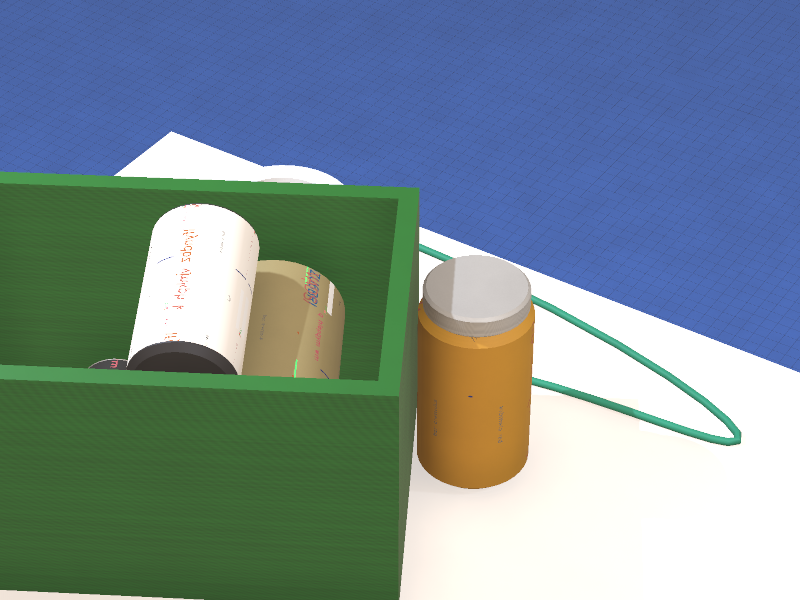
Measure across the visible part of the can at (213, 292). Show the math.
Physical size: about 6.4 cm
Endpoints: (143, 283), (251, 298)
Apparent size = sqrt((251 - 143)^2 + (298 - 283)^2) = 109 px
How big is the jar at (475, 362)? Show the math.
Physical size: about 15.1 cm
Endpoints: (473, 488), (477, 255)
Apparent size = sqrt((477 - 473)^2 + (488 - 255)^2) = 233 px
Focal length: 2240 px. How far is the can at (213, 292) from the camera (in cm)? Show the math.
Distance from the camera = focal length * physical size / apparent size = 2240 * 6.4 / 109 = 131.5 cm
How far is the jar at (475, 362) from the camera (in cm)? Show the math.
Distance from the camera = focal length * physical size / apparent size = 2240 * 15.1 / 233 = 145.2 cm
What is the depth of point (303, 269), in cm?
139.7
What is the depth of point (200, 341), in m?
1.273
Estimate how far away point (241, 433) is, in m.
1.273
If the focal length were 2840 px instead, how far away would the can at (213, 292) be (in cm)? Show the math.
Distance from the camera = focal length * physical size / apparent size = 2840 * 6.4 / 109 = 166.8 cm
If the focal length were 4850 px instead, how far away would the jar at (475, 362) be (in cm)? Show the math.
Distance from the camera = focal length * physical size / apparent size = 4850 * 15.1 / 233 = 314.3 cm
